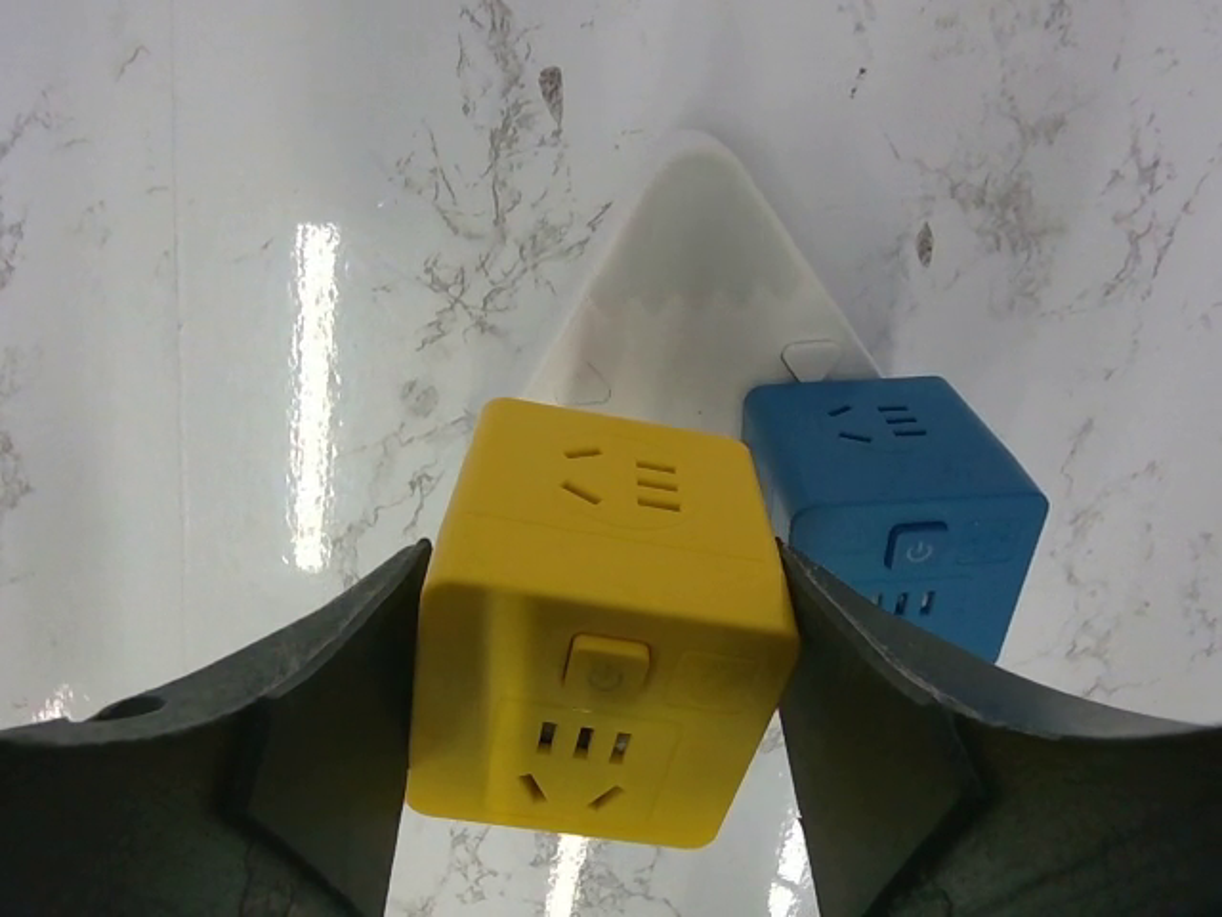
How much is the width of the yellow cube adapter? Reply in plain English. From the image, the width of the yellow cube adapter is estimated at 5.8 centimeters.
What's the distance to the yellow cube adapter from the camera position? Reply in plain English. The image puts the yellow cube adapter at a depth of 11.4 centimeters.
